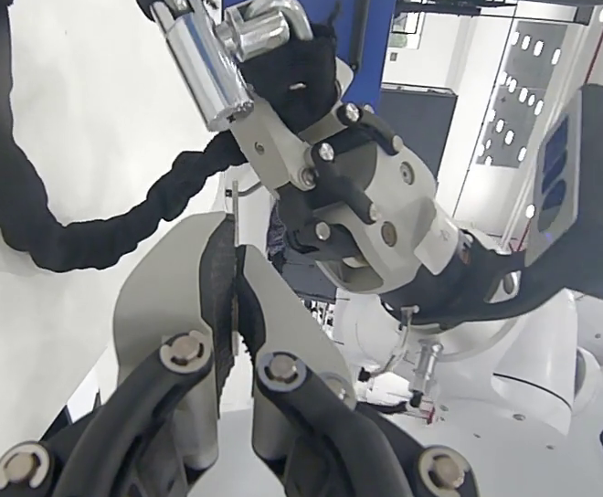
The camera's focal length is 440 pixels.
(1) Tell me which of pixel (x=26, y=372) and the lock at (x=206, y=63) is more distant from the lens.
Solution: pixel (x=26, y=372)
(2) Tell me which of pixel (x=192, y=333) and pixel (x=368, y=474) is more distant from the lens.
Solution: pixel (x=192, y=333)
(3) Tell me which of pixel (x=407, y=314) and pixel (x=580, y=192) is more distant from the lens.
Solution: pixel (x=407, y=314)
(4) Tell me which of pixel (x=593, y=179) and pixel (x=334, y=385) is more distant from the lens.
Solution: pixel (x=593, y=179)
(5) how far between the lock at (x=206, y=63) and pixel (x=334, y=385)
Solution: 10.4 cm
